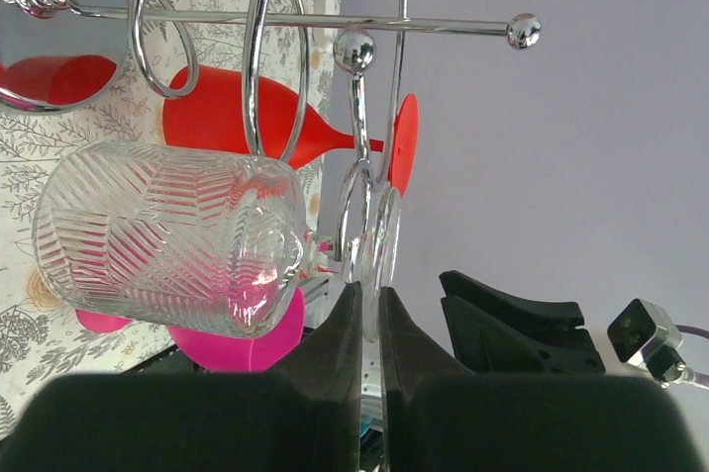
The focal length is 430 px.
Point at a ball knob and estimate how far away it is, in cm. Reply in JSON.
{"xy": [524, 26], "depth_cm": 16.8}
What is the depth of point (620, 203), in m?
0.71
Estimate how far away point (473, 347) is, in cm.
31.3
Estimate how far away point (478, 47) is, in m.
0.73
